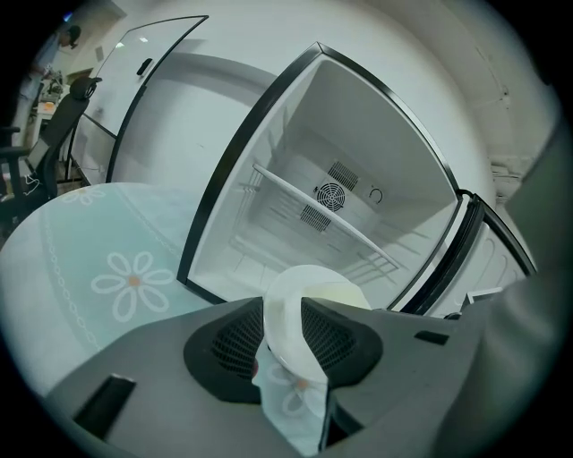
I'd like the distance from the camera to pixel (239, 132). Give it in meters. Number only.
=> 0.136
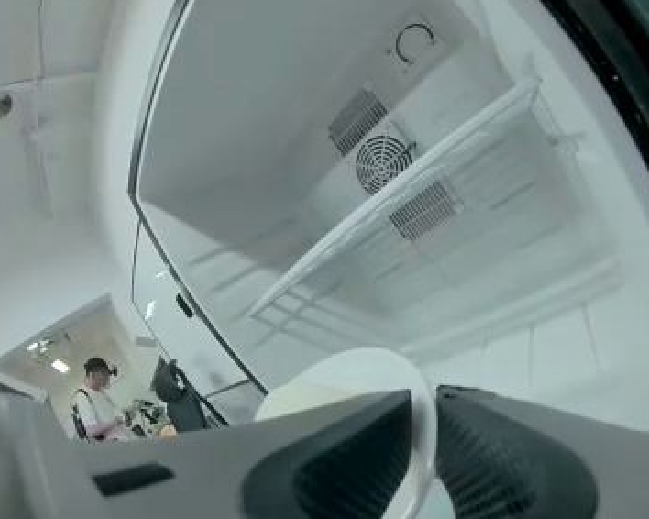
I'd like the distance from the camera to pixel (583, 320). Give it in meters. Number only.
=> 0.184
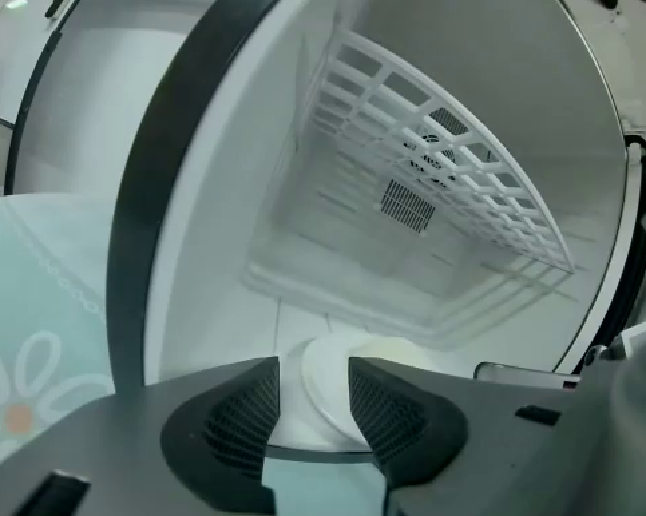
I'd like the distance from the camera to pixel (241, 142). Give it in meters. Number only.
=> 0.061
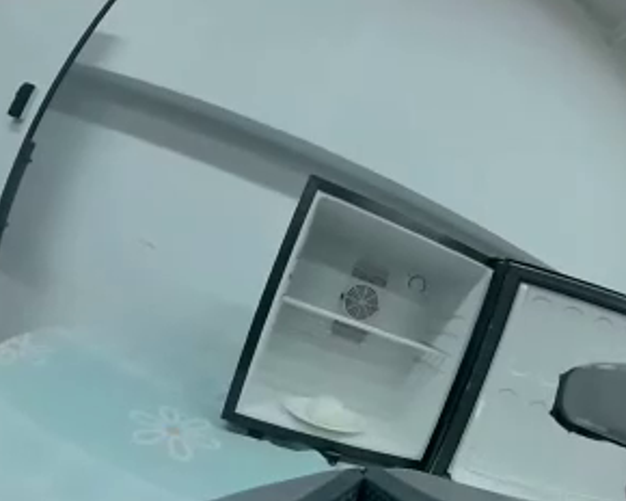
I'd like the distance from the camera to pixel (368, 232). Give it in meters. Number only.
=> 0.641
